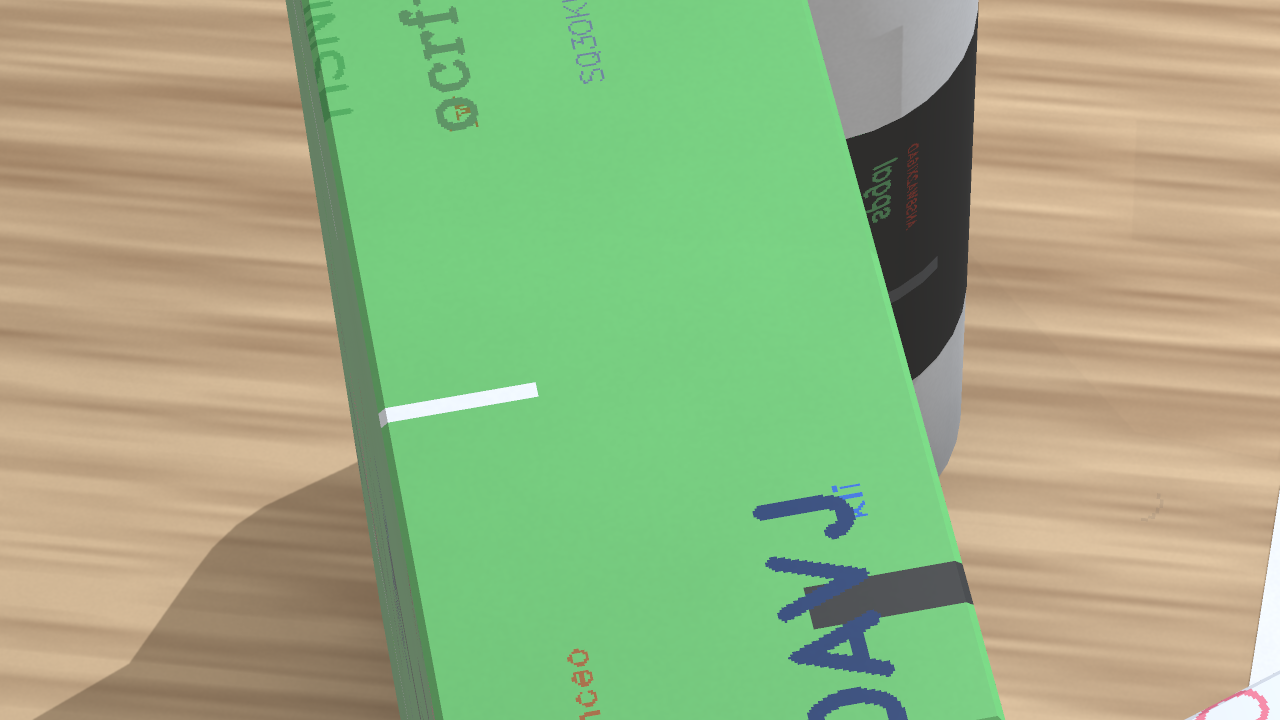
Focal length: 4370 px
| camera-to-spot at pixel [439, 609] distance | 17.6 inches |
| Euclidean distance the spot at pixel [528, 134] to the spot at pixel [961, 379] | 12.1 inches |
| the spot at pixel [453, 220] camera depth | 18.8 inches |
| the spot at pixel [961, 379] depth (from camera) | 30.8 inches |
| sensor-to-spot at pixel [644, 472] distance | 18.0 inches |
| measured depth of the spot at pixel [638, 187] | 18.9 inches |
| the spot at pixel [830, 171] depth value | 18.9 inches |
